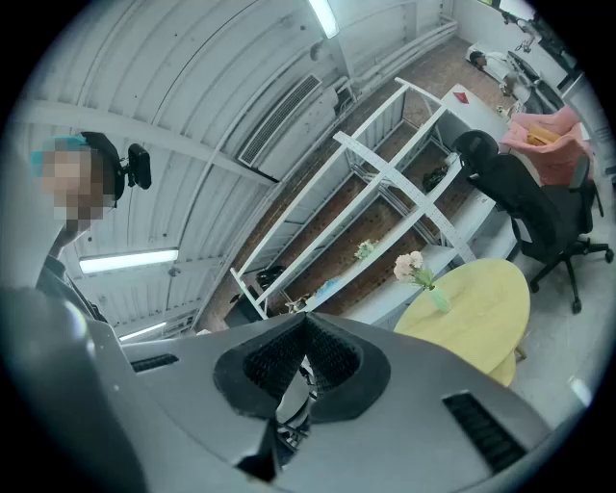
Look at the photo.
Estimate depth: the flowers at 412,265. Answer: About 0.48 m
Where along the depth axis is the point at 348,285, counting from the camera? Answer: About 1.84 m
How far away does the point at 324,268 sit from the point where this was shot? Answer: About 1.96 m
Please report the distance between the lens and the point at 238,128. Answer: About 1.30 m
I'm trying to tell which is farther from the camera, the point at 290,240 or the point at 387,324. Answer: The point at 290,240
